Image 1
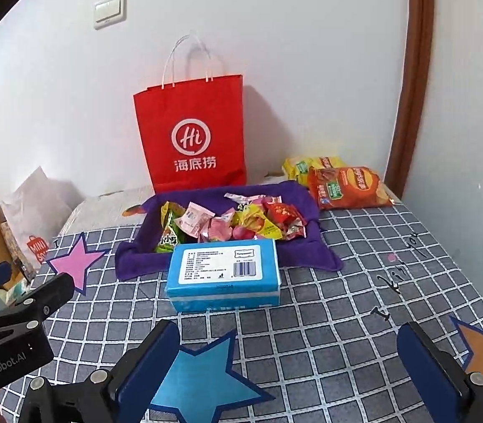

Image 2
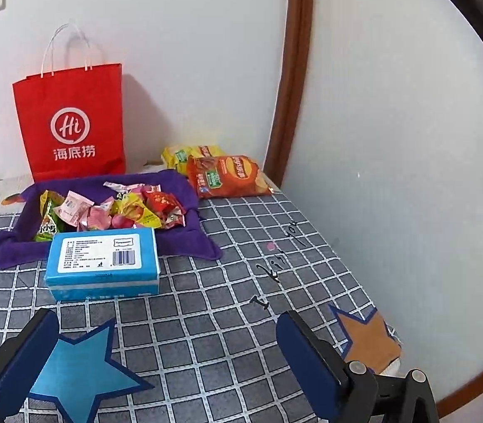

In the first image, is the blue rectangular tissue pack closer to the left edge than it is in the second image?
No
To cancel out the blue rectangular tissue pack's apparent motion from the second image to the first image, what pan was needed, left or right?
Right
